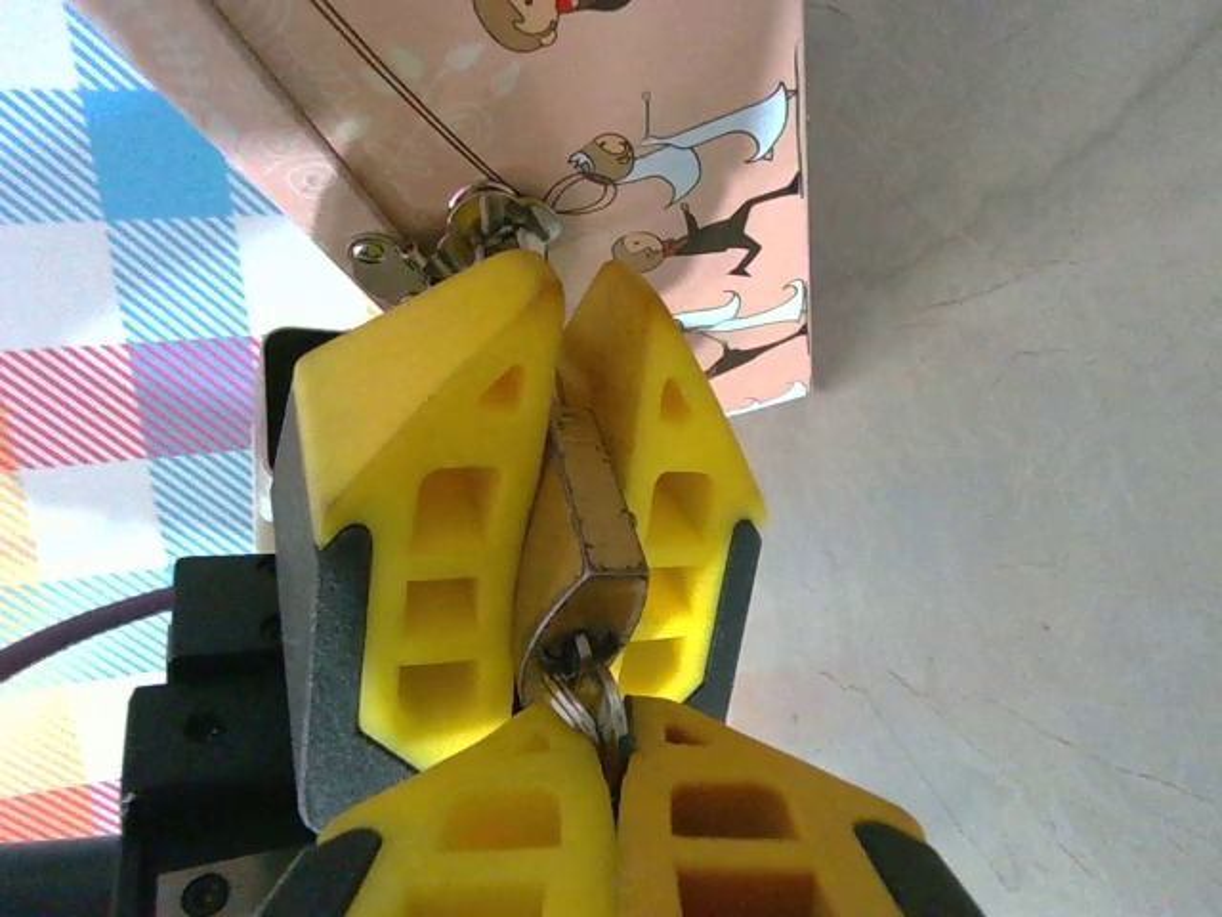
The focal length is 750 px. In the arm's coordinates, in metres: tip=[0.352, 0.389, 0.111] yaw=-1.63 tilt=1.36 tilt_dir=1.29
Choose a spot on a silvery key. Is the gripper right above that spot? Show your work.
Silvery key: at (608, 694)
Going straight down, the gripper lands at: (614, 744)
Error right in the image ≈ 0.006 m
Error up in the image ≈ 0.010 m
Image right, in the arm's axes = (cos(yaw), sin(yaw)) = (cos(-1.63), sin(-1.63)) = (-0.059, -0.998)
Image up, in the arm's axes = (-sin(yaw), cos(yaw)) = (0.998, -0.059)
Move = error right × image right + error up × image up = 0.006 × (-0.059, -0.998) + 0.010 × (0.998, -0.059) = (0.010, -0.007) m
New position = tip + move = (0.352, 0.389) + (0.010, -0.007) = (0.362, 0.382) m
Distance to move = √(0.010² + (-0.007)²) = 0.012 m
Lined up (within 0.02 m)? 0.012 < 0.02, so yes
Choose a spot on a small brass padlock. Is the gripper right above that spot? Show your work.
Small brass padlock: at (577, 501)
Going straight down, the gripper lands at: (614, 744)
Error right in the image ≈ -0.002 m
Error up in the image ≈ 0.031 m
Image right, in the arm's axes = (cos(yaw), sin(yaw)) = (cos(-1.63), sin(-1.63)) = (-0.059, -0.998)
Image up, in the arm's axes = (-sin(yaw), cos(yaw)) = (0.998, -0.059)
Move = error right × image right + error up × image up = -0.002 × (-0.059, -0.998) + 0.031 × (0.998, -0.059) = (0.031, 0.000) m
New position = tip + move = (0.352, 0.389) + (0.031, 0.000) = (0.383, 0.389) m
Distance to move = √(0.031² + 0.000²) = 0.031 m
Lined up (within 0.02 m)? 0.031 ≥ 0.02, so no
